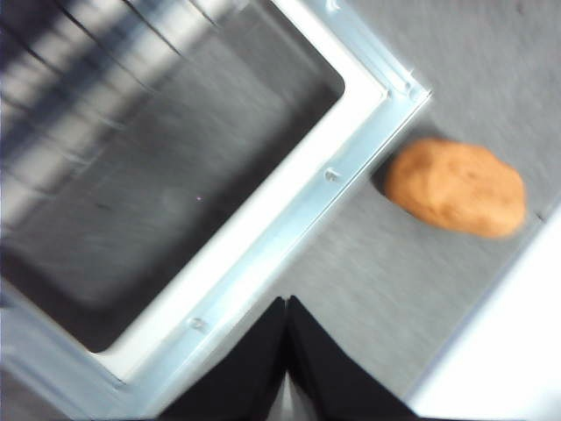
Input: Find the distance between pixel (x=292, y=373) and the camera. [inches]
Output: 4.7 inches
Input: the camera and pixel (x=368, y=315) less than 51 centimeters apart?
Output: Yep
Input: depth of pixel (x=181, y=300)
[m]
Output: 0.232 meters
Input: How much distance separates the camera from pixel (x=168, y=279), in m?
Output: 0.270 meters
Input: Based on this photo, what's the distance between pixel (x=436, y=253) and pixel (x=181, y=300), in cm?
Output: 19.1 centimeters
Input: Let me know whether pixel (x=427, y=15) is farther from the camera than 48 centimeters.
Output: Nope
